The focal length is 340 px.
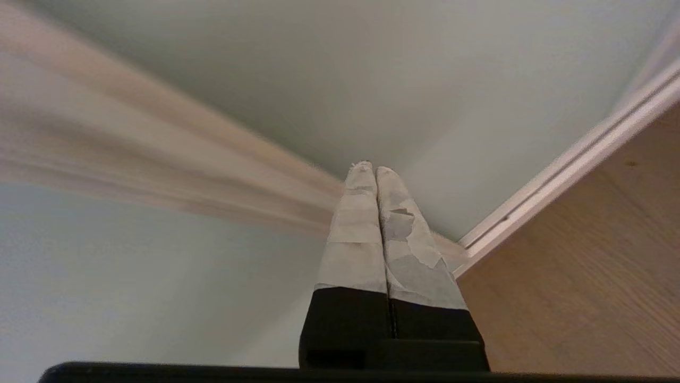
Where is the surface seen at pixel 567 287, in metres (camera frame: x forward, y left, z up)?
(0.707, -0.474, -0.197)

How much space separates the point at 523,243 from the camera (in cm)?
75.9

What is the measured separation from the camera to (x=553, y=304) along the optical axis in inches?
27.85

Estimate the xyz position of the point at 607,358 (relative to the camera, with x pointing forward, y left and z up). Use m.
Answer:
(0.647, -0.511, -0.316)

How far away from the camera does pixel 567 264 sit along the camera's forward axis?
71.8 centimetres

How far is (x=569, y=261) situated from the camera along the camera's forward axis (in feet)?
2.355

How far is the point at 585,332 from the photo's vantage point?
673 millimetres

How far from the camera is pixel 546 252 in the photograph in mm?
740

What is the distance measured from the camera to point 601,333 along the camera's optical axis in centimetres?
66.3

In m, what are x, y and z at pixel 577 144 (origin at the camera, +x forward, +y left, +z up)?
(0.636, -0.445, 0.090)

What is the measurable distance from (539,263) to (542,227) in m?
0.079

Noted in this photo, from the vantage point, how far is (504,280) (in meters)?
0.755

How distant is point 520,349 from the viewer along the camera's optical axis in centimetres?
71.1
